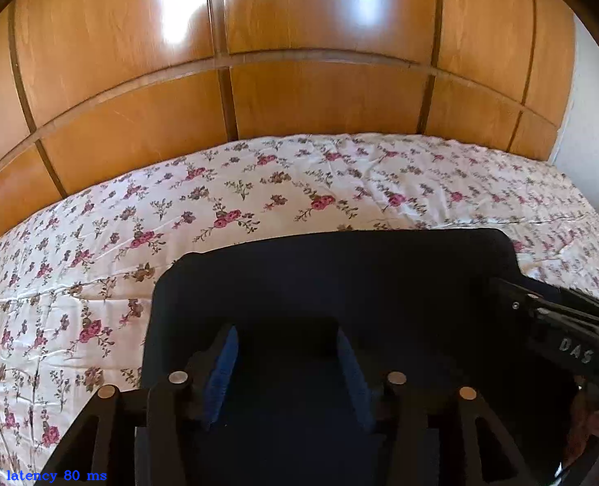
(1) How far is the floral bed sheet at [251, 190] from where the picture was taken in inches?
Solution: around 11.2 inches
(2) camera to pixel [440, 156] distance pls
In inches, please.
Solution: around 14.7 inches
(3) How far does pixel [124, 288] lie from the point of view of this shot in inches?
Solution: around 7.7 inches
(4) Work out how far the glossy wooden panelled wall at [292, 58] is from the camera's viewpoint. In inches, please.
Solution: around 12.6 inches
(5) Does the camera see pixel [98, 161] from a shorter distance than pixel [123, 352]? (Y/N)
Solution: N
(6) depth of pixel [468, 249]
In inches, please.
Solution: around 6.4 inches
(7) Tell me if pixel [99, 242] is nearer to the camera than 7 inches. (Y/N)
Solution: N
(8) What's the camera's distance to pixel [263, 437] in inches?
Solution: around 3.8 inches
